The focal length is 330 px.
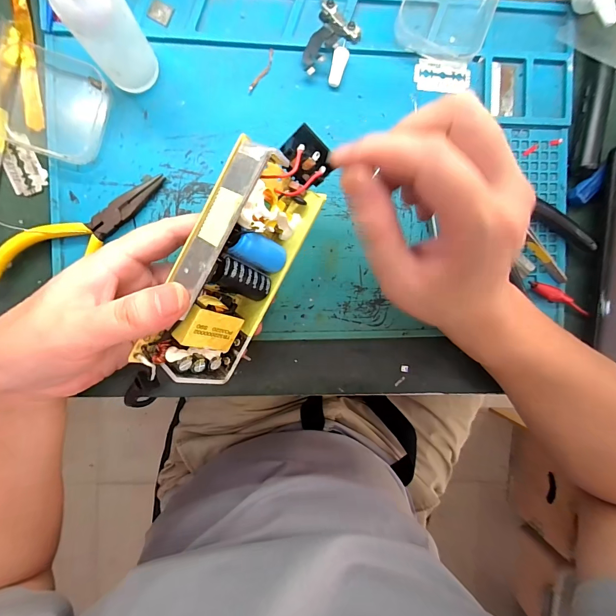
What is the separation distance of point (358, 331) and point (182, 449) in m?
0.301

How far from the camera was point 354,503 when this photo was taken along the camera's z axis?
12.93 inches

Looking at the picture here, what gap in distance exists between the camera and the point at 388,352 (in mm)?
252

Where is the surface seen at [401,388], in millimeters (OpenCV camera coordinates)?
(73, 63, 252)

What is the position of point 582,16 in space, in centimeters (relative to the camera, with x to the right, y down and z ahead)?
(20.6, -21.7, 24.3)

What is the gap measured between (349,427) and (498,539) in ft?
3.287

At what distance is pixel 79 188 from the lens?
9.21 inches

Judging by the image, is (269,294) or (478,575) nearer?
(269,294)

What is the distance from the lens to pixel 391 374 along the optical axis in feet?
0.828

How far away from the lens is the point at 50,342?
157 millimetres

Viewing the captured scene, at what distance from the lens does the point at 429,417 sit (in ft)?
1.629

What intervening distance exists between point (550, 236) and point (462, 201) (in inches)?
7.01

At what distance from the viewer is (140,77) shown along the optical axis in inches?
8.74

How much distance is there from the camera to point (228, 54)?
9.36 inches

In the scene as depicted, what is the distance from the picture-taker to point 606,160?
241 millimetres

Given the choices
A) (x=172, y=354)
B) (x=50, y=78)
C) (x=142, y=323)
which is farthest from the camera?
(x=50, y=78)

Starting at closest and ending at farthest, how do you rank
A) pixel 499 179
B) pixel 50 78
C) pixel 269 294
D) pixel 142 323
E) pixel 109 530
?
1. pixel 499 179
2. pixel 142 323
3. pixel 269 294
4. pixel 50 78
5. pixel 109 530

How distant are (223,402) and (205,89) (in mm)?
355

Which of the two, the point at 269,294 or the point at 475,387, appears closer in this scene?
the point at 269,294

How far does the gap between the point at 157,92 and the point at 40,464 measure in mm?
268

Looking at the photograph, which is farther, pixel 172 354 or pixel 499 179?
pixel 172 354

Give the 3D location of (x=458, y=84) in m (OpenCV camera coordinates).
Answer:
(0.113, -0.166, 0.245)

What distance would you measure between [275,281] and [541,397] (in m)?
0.185
